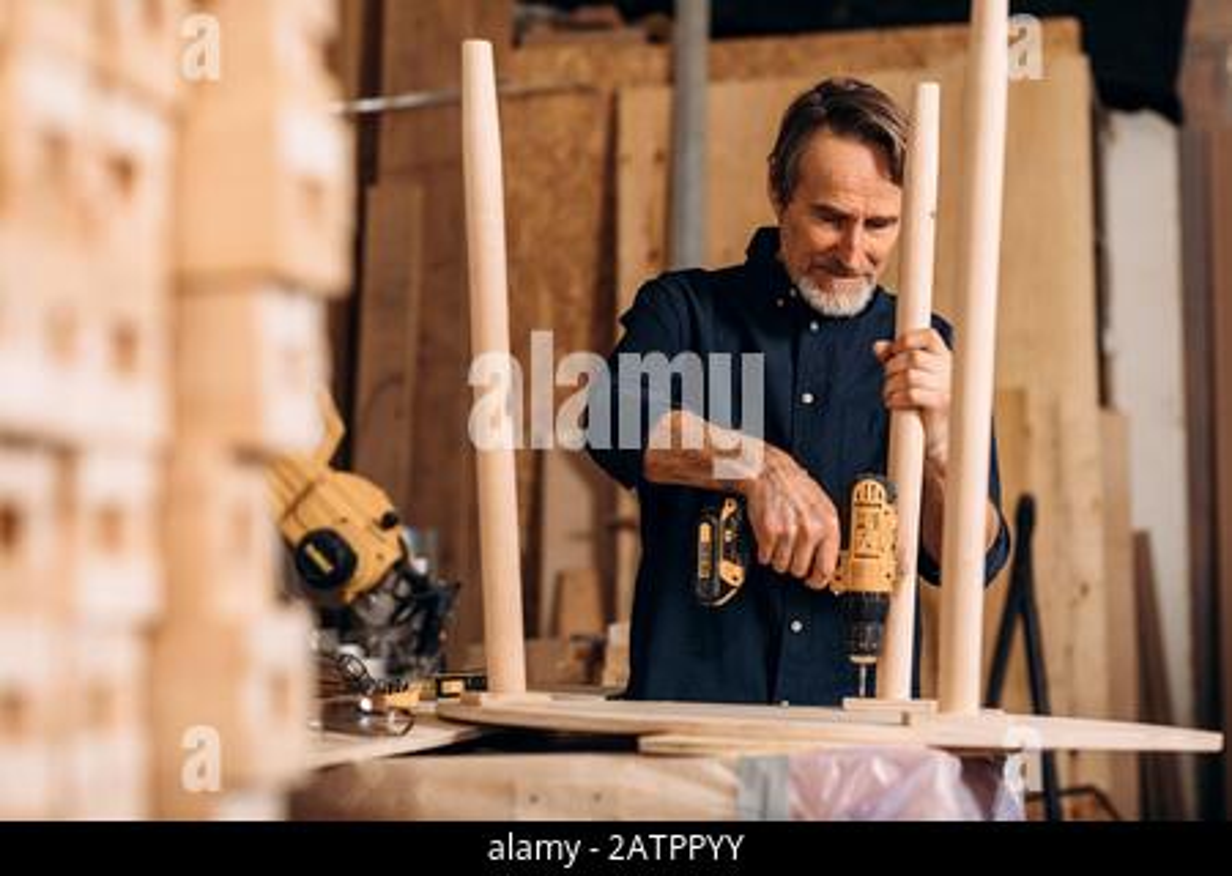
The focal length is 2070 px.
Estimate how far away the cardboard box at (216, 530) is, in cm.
152.2
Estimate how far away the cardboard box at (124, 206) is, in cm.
148.6
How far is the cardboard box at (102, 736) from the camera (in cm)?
147.8
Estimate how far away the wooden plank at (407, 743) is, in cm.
260.7
